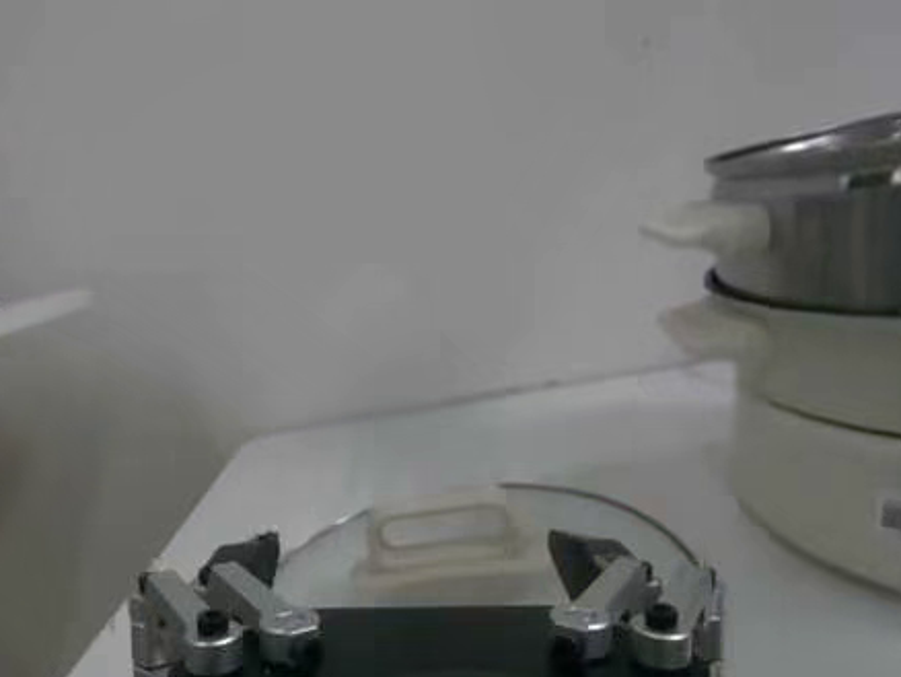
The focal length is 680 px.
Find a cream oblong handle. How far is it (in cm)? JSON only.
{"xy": [718, 227], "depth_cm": 34.2}
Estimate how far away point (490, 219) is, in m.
0.699
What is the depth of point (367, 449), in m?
0.676
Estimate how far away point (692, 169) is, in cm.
66.2
